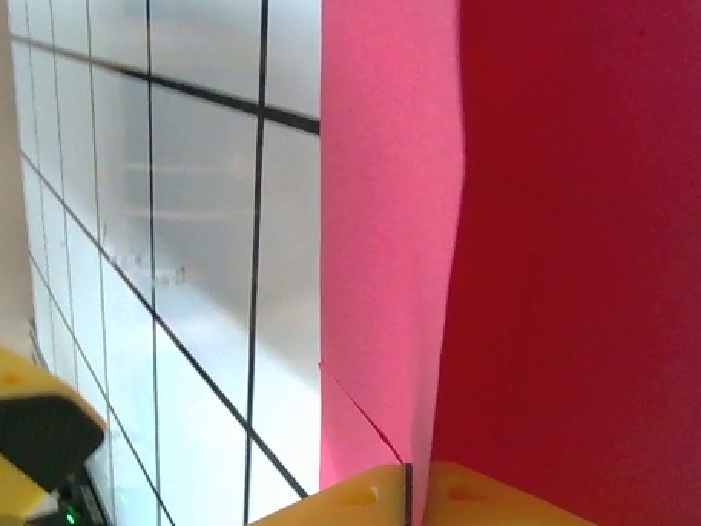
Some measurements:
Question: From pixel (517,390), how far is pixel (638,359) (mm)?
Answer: 18 millimeters.

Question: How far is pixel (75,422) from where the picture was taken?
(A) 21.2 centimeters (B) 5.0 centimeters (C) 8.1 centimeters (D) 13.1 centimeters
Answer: (D) 13.1 centimeters

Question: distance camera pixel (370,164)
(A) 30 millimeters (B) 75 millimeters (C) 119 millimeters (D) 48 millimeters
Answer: (C) 119 millimeters

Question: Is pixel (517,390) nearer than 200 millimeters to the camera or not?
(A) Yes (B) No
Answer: (A) Yes

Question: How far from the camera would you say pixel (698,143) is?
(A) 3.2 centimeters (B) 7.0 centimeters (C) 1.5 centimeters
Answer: (B) 7.0 centimeters

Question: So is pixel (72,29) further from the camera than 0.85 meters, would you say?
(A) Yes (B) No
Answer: (B) No

